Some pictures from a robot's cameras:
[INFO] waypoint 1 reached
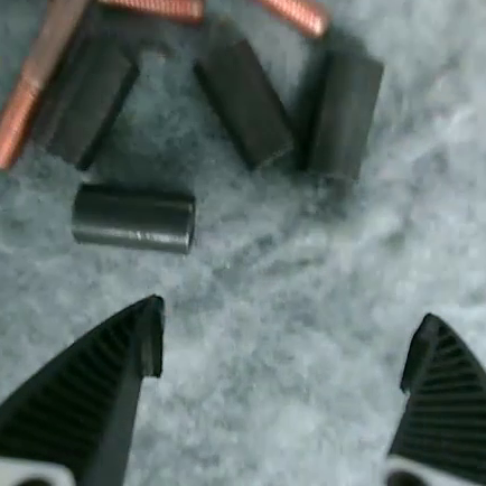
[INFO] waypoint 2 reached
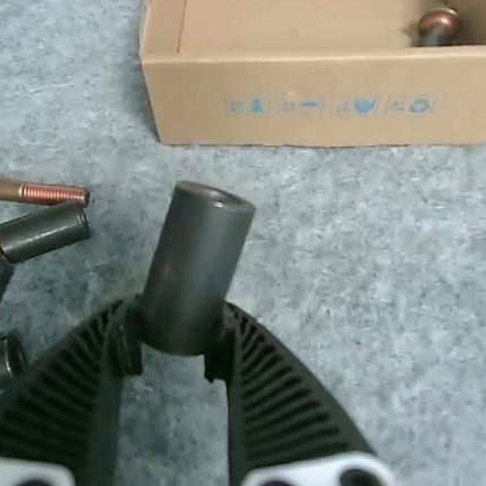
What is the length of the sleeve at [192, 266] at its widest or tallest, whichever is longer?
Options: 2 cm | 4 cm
4 cm
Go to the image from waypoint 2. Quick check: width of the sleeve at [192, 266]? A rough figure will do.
2 cm.
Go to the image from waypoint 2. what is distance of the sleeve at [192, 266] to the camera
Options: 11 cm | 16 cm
11 cm
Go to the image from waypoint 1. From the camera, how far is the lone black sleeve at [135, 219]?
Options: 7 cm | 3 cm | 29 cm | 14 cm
14 cm
